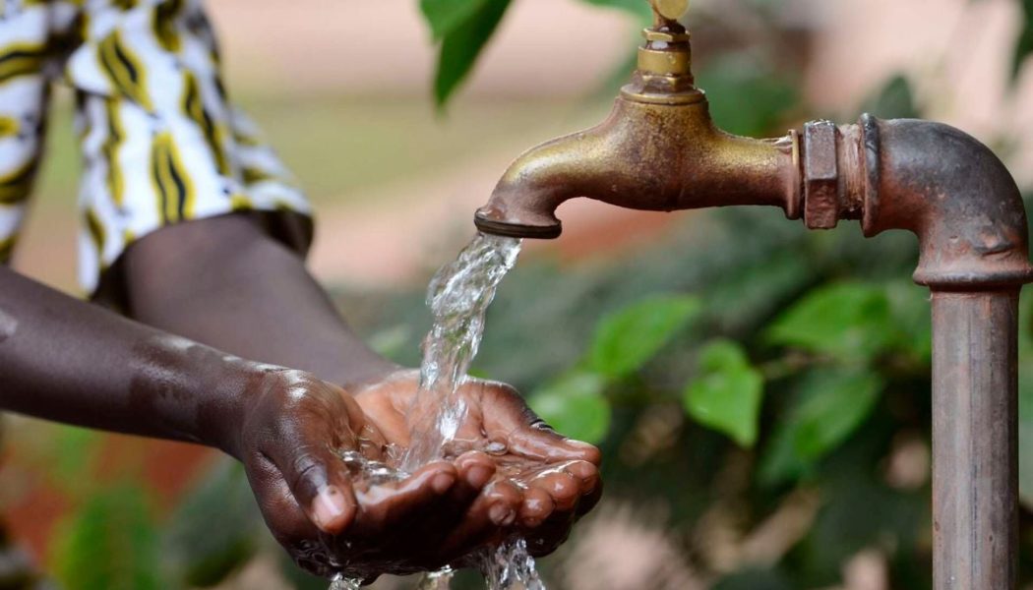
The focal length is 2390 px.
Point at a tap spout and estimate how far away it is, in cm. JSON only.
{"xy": [642, 166], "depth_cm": 68.3}
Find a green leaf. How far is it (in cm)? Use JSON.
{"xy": [839, 323], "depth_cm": 95.0}
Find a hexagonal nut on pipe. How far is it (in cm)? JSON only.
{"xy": [820, 175], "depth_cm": 67.7}
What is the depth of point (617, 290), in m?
1.22
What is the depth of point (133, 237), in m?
0.84
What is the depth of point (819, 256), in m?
1.10
